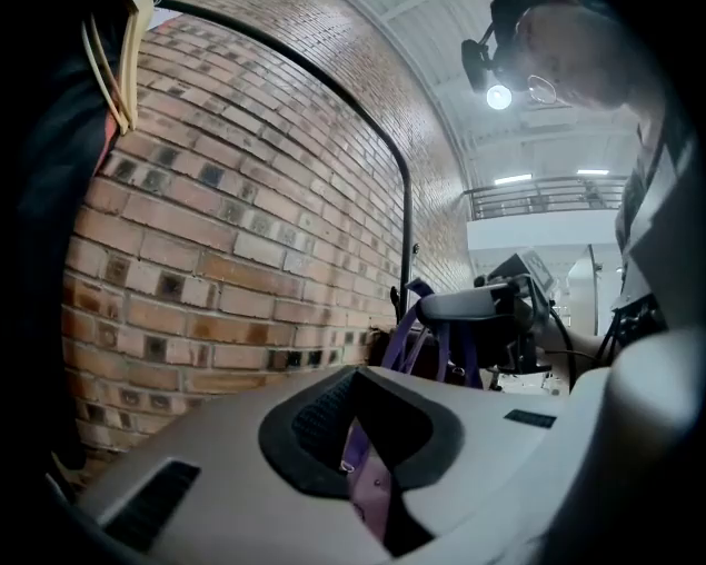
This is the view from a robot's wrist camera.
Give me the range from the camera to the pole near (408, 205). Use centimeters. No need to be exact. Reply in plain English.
The depth is 40 cm.
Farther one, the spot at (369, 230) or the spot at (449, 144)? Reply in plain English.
It would be the spot at (449, 144).
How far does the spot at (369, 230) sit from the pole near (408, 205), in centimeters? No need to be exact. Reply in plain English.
Somewhere around 26 cm.
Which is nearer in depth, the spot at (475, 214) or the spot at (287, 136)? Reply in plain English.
The spot at (287, 136), I think.
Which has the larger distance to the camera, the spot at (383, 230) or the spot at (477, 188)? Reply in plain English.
The spot at (477, 188), I'd say.
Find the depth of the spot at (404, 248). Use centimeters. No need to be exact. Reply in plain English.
About 38 cm from the camera.
